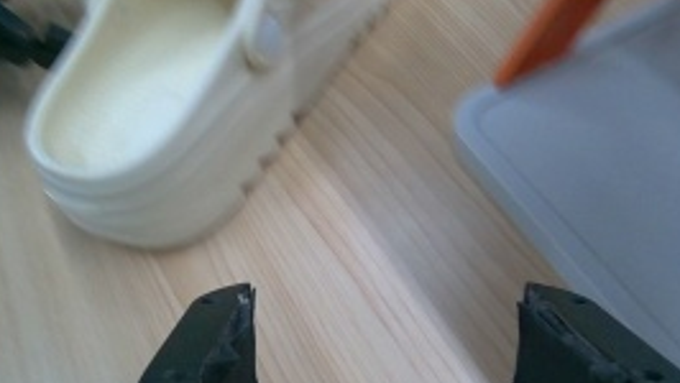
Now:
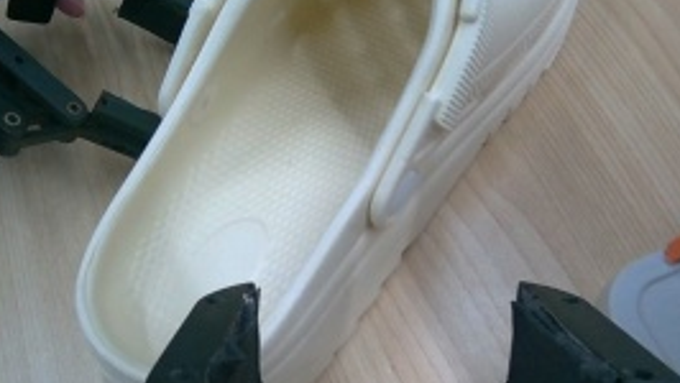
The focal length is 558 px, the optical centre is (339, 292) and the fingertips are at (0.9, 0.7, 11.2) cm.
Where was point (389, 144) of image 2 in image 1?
out of view
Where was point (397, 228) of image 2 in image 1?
[280, 83]
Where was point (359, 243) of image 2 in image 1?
[240, 82]
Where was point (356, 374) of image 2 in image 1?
[268, 214]
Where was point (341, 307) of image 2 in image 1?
[234, 143]
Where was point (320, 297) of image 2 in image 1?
[208, 122]
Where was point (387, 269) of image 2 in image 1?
[278, 123]
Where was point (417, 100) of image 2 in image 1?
out of view
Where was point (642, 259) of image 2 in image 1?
[479, 94]
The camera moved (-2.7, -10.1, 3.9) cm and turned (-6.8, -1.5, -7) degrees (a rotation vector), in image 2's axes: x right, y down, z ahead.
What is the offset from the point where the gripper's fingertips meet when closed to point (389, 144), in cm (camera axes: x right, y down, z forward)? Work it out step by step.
Same point in image 1: out of view, so can't triangulate
Estimated depth ≈ 16.2 cm
Right of the camera = (x - centre x) × depth / focal length = (389 - 339) × 16.2 / 558 = 1.5 cm
Down from the camera = (y - centre y) × depth / focal length = (144 - 292) × 16.2 / 558 = -4.3 cm
Offset = (right, down, depth) - fingertips = (1.5, -4.3, 16.2) - (0.9, 0.7, 11.2) = (0.6, -5.0, 5.0) cm
Between the fingers? no
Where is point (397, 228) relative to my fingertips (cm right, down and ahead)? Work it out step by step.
Same point in image 1: (280, 83)
Lens distortion: small
Without the rotation = (280, 83) rotated by (6.8, 1.5, 7) degrees = (323, -1)
Shift in y = -1 - 228 = -229 px
Pixels from centre = -1 - 292 = -293 px
Depth = (focal length × move down - pixels from centre × move ahead) / shift = (558 × (-10.1) - (-293) × 3.9) / (-229) = (-5635.8 - (-1142.7)) / (-229) = -4493.1 / (-229) = 19.6 cm
Right of the camera = (x - centre x) × depth / focal length = (397 - 339) × 19.6 / 558 = 2.0 cm
Down from the camera = (y - centre y) × depth / focal length = (228 - 292) × 19.6 / 558 = -2.2 cm
Offset = (right, down, depth) - fingertips = (2.0, -2.2, 19.6) - (0.9, 0.7, 11.2) = (1.1, -2.9, 8.4) cm
Between the fingers? no
